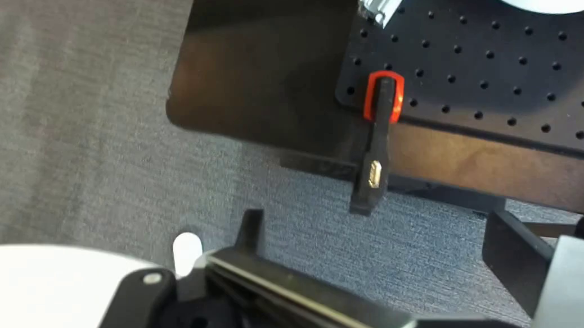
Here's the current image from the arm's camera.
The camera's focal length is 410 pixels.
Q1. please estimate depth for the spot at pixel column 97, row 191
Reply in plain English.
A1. From the lens, the spot at pixel column 97, row 191 is about 127.4 cm away.

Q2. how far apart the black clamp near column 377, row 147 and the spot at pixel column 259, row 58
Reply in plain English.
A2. The straight-line distance between the black clamp near column 377, row 147 and the spot at pixel column 259, row 58 is 15.5 cm.

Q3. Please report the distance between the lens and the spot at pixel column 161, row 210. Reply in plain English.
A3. The distance from the camera to the spot at pixel column 161, row 210 is 124.0 cm.

